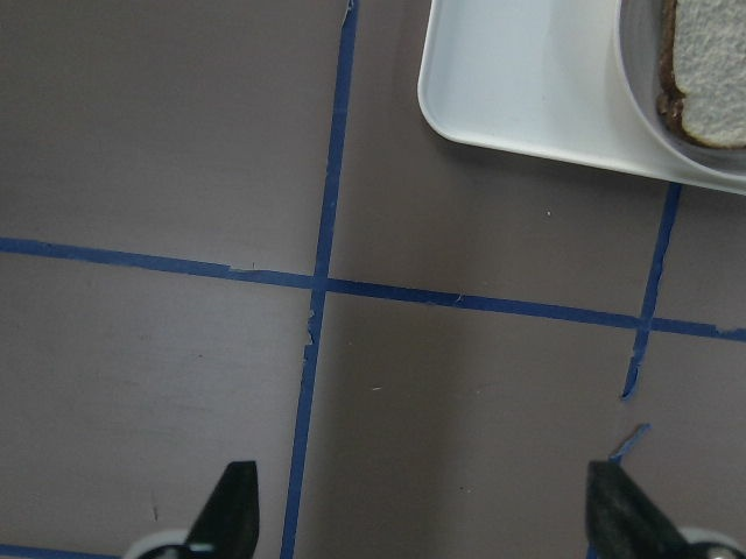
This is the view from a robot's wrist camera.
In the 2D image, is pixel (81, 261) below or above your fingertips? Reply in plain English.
In the 2D image, pixel (81, 261) is above the fingertips.

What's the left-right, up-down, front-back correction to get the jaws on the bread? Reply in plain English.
About 0.186 metres to the right, 0.179 metres up and 0.191 metres forward.

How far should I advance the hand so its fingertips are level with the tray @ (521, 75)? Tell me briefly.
Close to 0.223 metres.

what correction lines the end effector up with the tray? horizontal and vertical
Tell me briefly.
Go 0.083 metres to the right and 0.172 metres up.

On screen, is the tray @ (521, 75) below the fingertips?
No.

